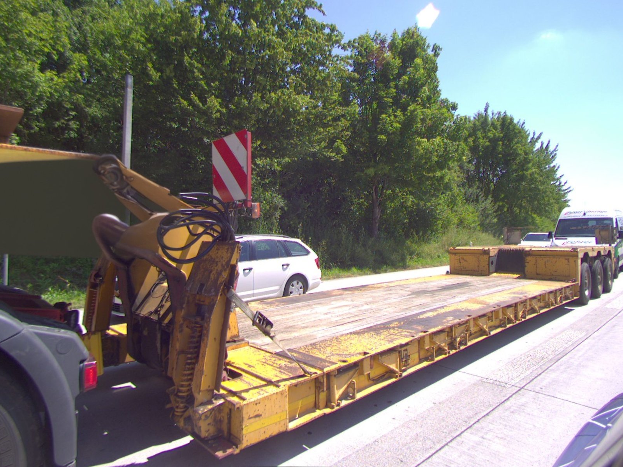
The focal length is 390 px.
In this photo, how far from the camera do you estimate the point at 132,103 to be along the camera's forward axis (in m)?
2.33

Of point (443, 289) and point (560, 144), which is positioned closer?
point (443, 289)

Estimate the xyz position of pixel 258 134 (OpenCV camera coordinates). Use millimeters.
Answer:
(-333, -587, 2359)

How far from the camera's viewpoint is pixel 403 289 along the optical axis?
660 centimetres

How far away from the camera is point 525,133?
35.4 metres

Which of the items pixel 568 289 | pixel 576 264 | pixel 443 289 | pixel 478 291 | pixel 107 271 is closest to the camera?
pixel 107 271

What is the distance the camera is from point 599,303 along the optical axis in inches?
336

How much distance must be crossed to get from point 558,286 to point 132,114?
7.42m

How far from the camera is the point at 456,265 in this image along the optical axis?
10012 mm

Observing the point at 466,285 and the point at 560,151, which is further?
the point at 560,151

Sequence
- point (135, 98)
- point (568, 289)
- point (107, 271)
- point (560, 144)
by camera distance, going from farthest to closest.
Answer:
point (560, 144), point (568, 289), point (107, 271), point (135, 98)

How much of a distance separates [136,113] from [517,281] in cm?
742

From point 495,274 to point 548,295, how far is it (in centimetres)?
255

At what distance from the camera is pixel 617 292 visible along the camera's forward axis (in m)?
10.2

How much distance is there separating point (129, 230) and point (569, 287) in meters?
7.98

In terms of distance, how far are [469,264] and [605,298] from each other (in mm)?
2907

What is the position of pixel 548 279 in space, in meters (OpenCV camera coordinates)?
(4.83, 0.91, 8.22)

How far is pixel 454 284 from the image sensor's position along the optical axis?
7.34 meters

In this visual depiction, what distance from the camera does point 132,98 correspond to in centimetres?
234

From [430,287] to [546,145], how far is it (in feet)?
136

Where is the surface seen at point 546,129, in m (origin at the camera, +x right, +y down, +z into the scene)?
(23.94, -10.25, 40.96)

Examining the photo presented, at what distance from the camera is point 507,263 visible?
9.64 meters
